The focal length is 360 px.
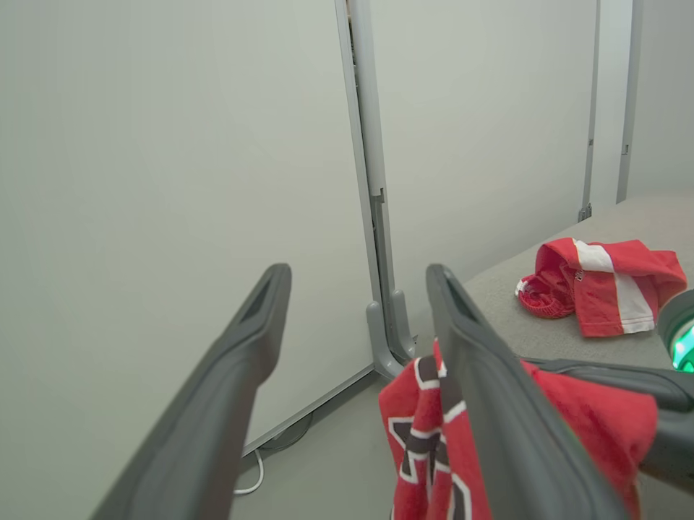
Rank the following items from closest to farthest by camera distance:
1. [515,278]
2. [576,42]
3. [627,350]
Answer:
[627,350], [515,278], [576,42]

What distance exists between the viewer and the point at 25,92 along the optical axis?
0.419 m

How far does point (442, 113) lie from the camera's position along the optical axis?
0.811 m

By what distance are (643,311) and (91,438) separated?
778mm

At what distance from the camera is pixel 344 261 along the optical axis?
75.6cm

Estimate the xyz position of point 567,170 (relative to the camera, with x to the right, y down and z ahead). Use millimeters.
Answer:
(805, -327, 1222)

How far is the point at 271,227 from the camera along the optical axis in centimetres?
64.2

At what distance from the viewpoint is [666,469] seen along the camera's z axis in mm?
93

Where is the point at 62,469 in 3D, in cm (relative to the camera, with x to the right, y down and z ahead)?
(-42.1, 31.1, 53.2)

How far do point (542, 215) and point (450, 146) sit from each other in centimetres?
56.7

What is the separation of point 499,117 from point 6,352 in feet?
3.629

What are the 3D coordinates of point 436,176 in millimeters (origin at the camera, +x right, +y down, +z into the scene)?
(221, -206, 853)

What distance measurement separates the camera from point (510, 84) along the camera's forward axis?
0.924m

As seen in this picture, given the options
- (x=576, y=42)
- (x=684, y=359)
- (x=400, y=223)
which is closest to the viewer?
(x=684, y=359)

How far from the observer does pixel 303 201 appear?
0.669 m

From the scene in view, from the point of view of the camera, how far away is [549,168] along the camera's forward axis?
1147 mm

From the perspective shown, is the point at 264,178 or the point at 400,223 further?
the point at 400,223

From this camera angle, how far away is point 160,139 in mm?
512

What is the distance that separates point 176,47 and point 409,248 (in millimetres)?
605

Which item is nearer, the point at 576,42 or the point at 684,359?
the point at 684,359

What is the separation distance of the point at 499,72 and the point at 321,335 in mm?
813

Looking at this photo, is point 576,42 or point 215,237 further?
point 576,42

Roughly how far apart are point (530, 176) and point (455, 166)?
1.245ft
